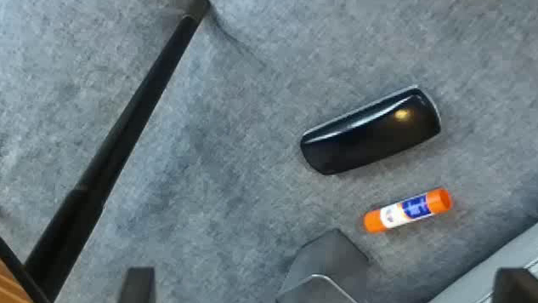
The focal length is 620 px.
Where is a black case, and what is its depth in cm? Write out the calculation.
Location: (371, 131)
Opposite edges: (305, 161), (435, 107)
Size in the image = sqrt((435 - 305)^2 + (161 - 107)^2) = 141 px
Actual size ≈ 15.6 cm
Distance from the camera = focal length * actual size / size in the image = 620 * 15.6 / 141 = 68.6 cm
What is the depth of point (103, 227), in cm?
87.3
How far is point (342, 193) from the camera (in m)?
0.77
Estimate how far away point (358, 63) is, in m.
0.67
